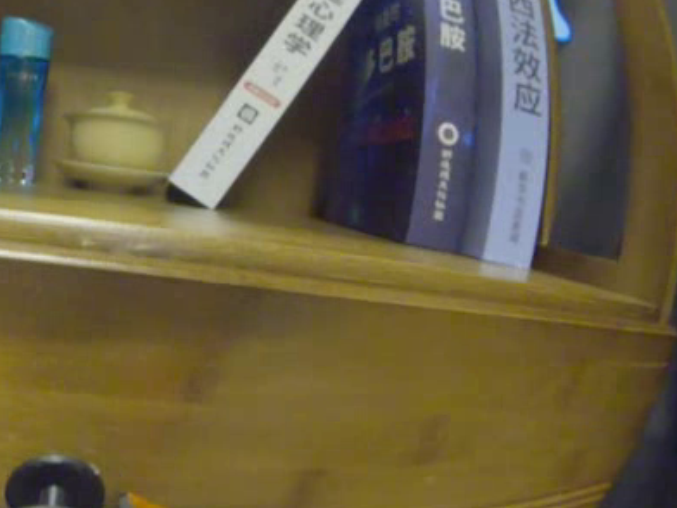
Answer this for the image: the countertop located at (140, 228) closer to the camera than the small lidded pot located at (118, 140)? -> yep
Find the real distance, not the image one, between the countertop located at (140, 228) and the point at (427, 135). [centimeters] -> 22
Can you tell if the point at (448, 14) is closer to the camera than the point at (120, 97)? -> yep
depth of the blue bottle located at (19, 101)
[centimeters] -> 35
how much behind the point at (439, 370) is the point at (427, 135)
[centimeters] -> 14
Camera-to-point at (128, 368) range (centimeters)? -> 13
